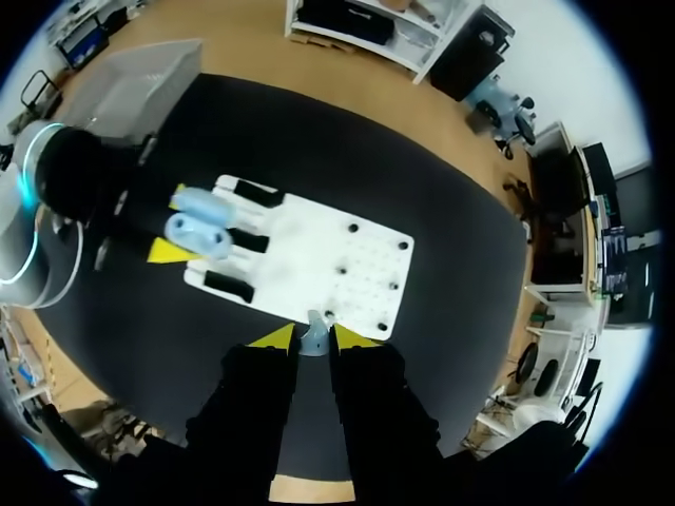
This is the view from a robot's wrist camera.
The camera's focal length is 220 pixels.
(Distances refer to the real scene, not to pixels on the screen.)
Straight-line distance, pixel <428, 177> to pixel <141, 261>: 48.2 centimetres.
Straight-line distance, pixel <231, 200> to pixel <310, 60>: 159.2 centimetres.
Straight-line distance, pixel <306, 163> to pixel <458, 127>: 176.1 centimetres.
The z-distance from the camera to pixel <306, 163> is 30.9 centimetres.
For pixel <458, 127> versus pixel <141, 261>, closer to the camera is pixel <141, 261>.
